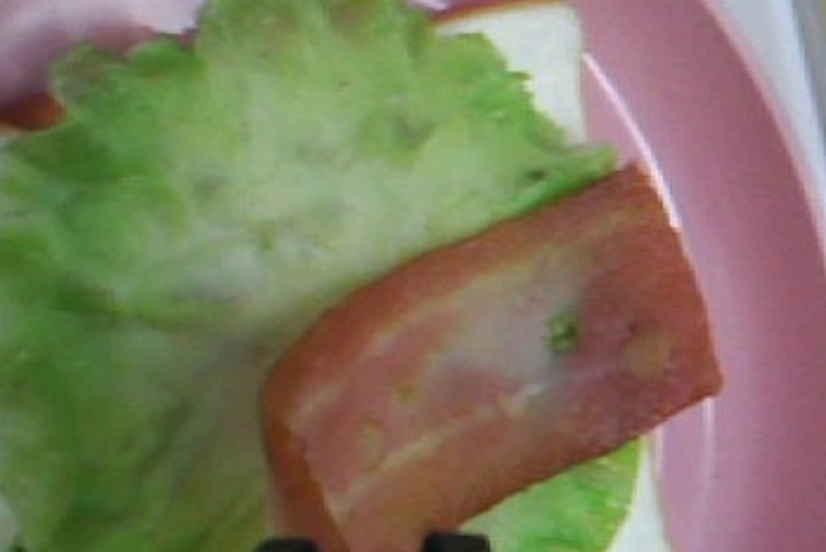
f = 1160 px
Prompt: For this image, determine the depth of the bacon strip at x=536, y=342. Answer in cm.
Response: 18.9 centimeters.

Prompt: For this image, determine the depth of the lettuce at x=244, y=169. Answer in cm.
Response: 17.2 centimeters.

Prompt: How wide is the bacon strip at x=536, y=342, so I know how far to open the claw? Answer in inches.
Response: 1.6 inches.

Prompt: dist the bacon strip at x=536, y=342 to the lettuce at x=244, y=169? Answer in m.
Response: 0.055 meters.

